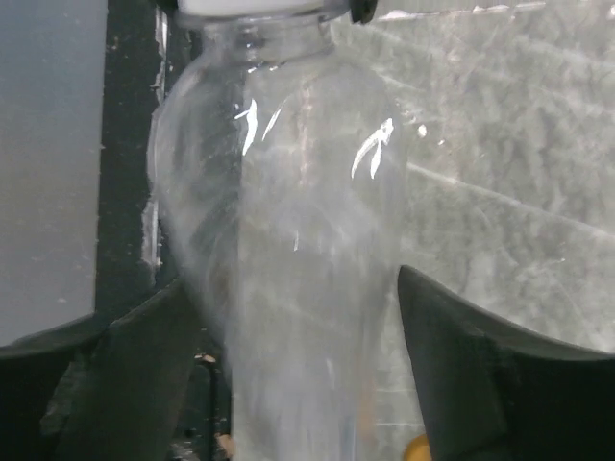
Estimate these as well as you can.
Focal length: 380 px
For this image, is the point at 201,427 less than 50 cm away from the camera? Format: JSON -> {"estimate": true}
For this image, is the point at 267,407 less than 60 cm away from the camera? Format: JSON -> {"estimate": true}
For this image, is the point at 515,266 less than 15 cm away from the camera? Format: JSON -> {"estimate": false}
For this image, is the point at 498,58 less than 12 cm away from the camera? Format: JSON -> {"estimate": false}
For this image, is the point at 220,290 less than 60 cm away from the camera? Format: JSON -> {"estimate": true}
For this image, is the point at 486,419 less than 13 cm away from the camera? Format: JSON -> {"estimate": true}
